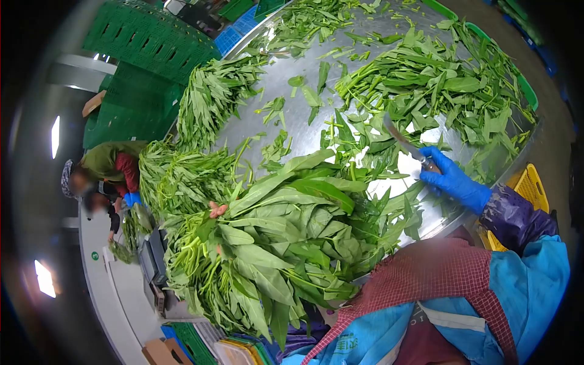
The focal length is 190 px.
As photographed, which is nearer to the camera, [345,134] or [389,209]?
[389,209]

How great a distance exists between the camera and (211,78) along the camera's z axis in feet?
2.034

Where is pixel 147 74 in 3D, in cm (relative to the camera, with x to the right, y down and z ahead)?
(-211.6, -157.1, 164.8)

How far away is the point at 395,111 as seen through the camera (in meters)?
0.407

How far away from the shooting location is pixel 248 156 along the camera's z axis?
0.631 m

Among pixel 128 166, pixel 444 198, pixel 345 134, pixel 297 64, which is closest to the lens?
pixel 444 198

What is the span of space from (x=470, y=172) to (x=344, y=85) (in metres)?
0.419

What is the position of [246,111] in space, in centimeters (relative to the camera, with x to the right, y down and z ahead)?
(-19.9, -29.0, 66.6)

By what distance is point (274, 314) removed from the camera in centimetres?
22.6

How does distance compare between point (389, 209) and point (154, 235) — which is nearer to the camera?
point (389, 209)

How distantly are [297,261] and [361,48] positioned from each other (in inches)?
24.98

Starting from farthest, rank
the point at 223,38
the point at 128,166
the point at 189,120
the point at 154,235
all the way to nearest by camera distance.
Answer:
the point at 223,38 → the point at 154,235 → the point at 128,166 → the point at 189,120

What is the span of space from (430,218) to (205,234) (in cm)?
48.4

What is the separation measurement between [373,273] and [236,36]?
266.4 centimetres

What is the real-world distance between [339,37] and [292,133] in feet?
1.338

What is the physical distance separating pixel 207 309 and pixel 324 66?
880 mm

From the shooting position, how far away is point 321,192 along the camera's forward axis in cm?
29.0

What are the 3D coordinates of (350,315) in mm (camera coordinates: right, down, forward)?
(81, 201, 233)

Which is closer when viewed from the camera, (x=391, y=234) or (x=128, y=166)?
(x=391, y=234)

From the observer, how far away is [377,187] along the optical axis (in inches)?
17.31

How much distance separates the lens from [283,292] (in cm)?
24.4

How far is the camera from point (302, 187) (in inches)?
11.51

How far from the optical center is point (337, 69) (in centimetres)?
50.2
